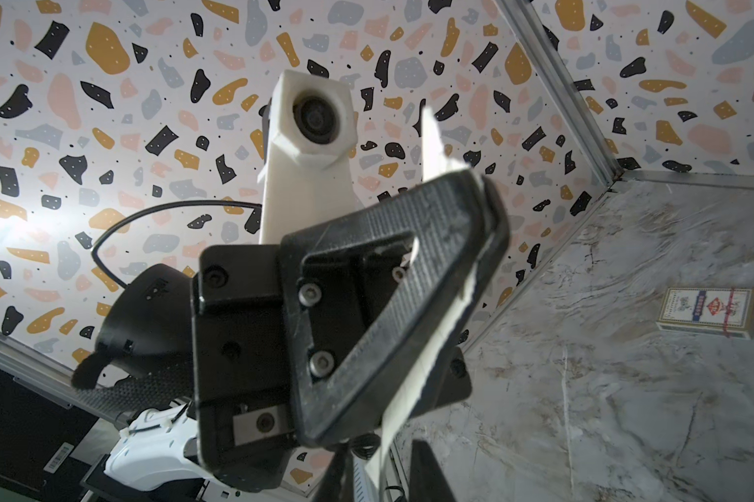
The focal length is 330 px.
To fit around the card box at pixel [707, 313], the fingers should spread 58 mm.
From the viewpoint of this photo, the table at pixel [684, 438] is 377 mm away.
The card box at pixel [707, 313] has a depth from the camera of 418 mm.
